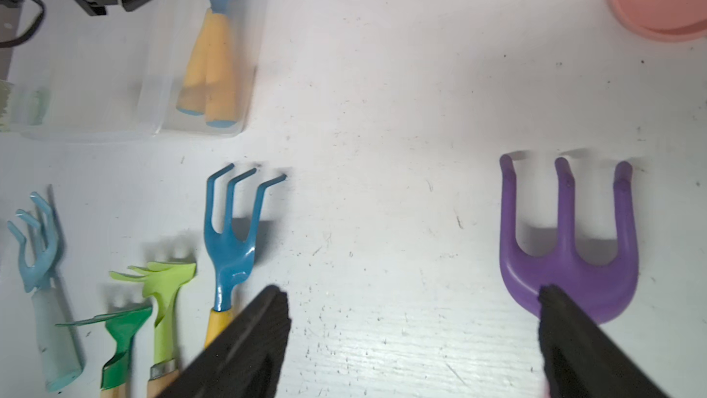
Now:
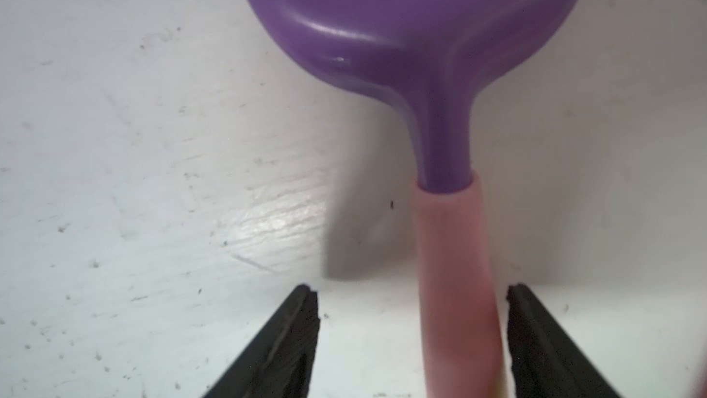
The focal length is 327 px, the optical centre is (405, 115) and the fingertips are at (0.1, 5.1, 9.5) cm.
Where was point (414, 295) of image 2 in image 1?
out of view
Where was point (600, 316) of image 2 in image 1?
out of view
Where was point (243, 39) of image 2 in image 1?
[480, 266]
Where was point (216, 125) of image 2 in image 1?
[459, 298]
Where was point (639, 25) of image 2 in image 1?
[669, 323]
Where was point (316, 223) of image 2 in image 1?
[490, 364]
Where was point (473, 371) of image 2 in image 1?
out of view
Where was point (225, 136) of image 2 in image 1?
[461, 304]
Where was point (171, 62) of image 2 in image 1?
[449, 266]
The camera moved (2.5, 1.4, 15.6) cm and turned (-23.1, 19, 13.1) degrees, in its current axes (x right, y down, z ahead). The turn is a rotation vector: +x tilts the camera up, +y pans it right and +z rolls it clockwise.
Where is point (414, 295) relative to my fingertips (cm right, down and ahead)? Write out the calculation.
Match in image 1: out of view, so can't triangulate
Estimated depth ≈ 10.8 cm
Right of the camera ≈ 0.3 cm
Down from the camera ≈ 5.5 cm
From the fingertips = (right, down, depth) - fingertips = (0.3, 5.5, 10.8) - (0.1, 5.1, 9.5) = (0.2, 0.4, 1.3) cm
Between the fingers? maybe
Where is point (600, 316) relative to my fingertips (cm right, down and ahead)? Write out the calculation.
Match in image 1: out of view, so can't triangulate
Estimated depth ≈ 10.9 cm
Right of the camera ≈ 6.5 cm
Down from the camera ≈ 6.3 cm
From the fingertips = (right, down, depth) - fingertips = (6.5, 6.3, 10.9) - (0.1, 5.1, 9.5) = (6.4, 1.2, 1.4) cm
Between the fingers? no
